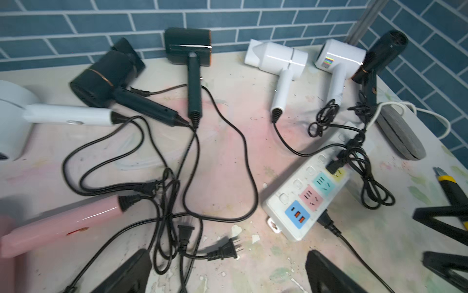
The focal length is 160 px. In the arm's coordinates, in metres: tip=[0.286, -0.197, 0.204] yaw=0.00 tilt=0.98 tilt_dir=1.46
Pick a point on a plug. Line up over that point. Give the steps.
Plug: pixel (228, 250)
Going straight down, the gripper lands at: (210, 251)
Gap right in the image ≈ 0.027 m
Gap up in the image ≈ 0.001 m
Image right, in the arm's axes = (cos(yaw), sin(yaw)) = (cos(0.00), sin(0.00)) = (1.000, 0.000)
Image up, in the arm's axes = (-sin(yaw), cos(yaw)) = (0.000, 1.000)
Move = gap right × image right + gap up × image up = 0.027 × (1.000, 0.000) + 0.001 × (0.000, 1.000) = (0.027, 0.001) m
New position = tip + move = (0.286, -0.197) + (0.027, 0.001) = (0.313, -0.196) m
Distance to move = √(0.027² + 0.001²) = 0.027 m
Lined up already (within 0.02 m)? 0.027 ≥ 0.02, so no
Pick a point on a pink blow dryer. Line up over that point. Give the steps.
Pink blow dryer: pixel (83, 217)
Going straight down, the gripper lands at: (210, 251)
Gap right in the image ≈ -0.181 m
Gap up in the image ≈ 0.041 m
Image right, in the arm's axes = (cos(yaw), sin(yaw)) = (cos(0.00), sin(0.00)) = (1.000, 0.000)
Image up, in the arm's axes = (-sin(yaw), cos(yaw)) = (0.000, 1.000)
Move = gap right × image right + gap up × image up = -0.181 × (1.000, 0.000) + 0.041 × (0.000, 1.000) = (-0.181, 0.041) m
New position = tip + move = (0.286, -0.197) + (-0.181, 0.041) = (0.105, -0.156) m
Distance to move = √((-0.181)² + 0.041²) = 0.186 m
Lined up already (within 0.02 m)? 0.186 ≥ 0.02, so no
